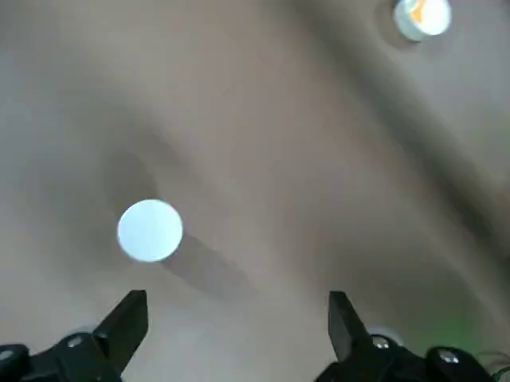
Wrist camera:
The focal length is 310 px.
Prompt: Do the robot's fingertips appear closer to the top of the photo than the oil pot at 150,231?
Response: No.

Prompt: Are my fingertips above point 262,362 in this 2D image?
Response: Yes.

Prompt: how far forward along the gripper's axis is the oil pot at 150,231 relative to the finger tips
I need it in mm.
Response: The forward offset of the oil pot at 150,231 from the gripper's fingertips along the gripper's pointing direction is 135 millimeters.

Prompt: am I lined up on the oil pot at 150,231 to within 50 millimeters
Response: No

